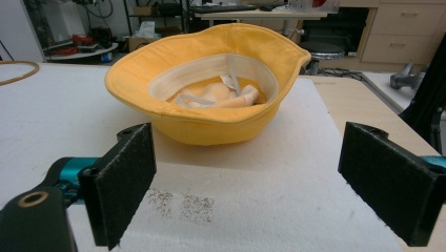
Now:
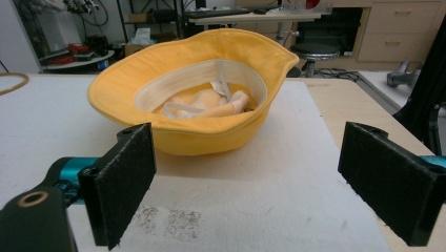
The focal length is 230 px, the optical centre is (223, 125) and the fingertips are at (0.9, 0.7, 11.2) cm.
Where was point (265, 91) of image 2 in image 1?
[277, 86]
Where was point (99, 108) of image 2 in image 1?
[118, 96]
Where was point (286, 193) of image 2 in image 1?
[296, 184]
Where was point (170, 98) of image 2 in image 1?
[181, 90]
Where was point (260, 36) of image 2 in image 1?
[271, 32]
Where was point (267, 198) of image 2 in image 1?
[278, 188]
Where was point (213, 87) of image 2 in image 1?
[222, 81]
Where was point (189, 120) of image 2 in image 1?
[206, 109]
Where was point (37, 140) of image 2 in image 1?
[52, 126]
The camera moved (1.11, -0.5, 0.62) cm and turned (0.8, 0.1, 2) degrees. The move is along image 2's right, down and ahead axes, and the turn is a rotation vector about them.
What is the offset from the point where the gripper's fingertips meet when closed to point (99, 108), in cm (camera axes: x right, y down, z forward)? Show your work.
In image 1: (118, 96)
Lens distortion: small
With the camera's turn undone = (118, 96) rotated by (-0.8, -0.1, -2) degrees = (117, 103)
Parallax in x = 117 - 99 = 18 px
Pixels from centre = 117 - 223 = -106 px
Depth = (focal length × move right - pixels from centre × move ahead) / parallax = (230 × 1.11 - (-106) × 0.62) / 18 = (255.3 - (-65.72)) / 18 = 321.02 / 18 = 17.8 cm
Right of the camera = (x - centre x) × depth / focal length = (99 - 223) × 17.8 / 230 = -9.6 cm
Down from the camera = (y - centre y) × depth / focal length = (108 - 125) × 17.8 / 230 = -1.3 cm
From the fingertips = (right, down, depth) - fingertips = (-9.6, -1.3, 17.8) - (0.9, 0.7, 11.2) = (-10.5, -2.0, 6.6) cm
If I closed now, would that point be between the fingertips? no
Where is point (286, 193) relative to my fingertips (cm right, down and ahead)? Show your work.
In image 1: (296, 184)
Lens distortion: small
With the camera's turn undone = (296, 184) rotated by (-0.8, -0.1, -2) degrees = (298, 185)
Parallax in x = 298 - 286 = 12 px
Pixels from centre = 298 - 223 = 75 px
Depth = (focal length × move right - pixels from centre × move ahead) / parallax = (230 × 1.11 - 75 × 0.62) / 12 = (255.3 - 46.5) / 12 = 208.8 / 12 = 17.4 cm
Right of the camera = (x - centre x) × depth / focal length = (286 - 223) × 17.4 / 230 = 4.8 cm
Down from the camera = (y - centre y) × depth / focal length = (193 - 125) × 17.4 / 230 = 5.1 cm
From the fingertips = (right, down, depth) - fingertips = (4.8, 5.1, 17.4) - (0.9, 0.7, 11.2) = (3.9, 4.4, 6.2) cm
If I closed now, would that point be between the fingertips? no
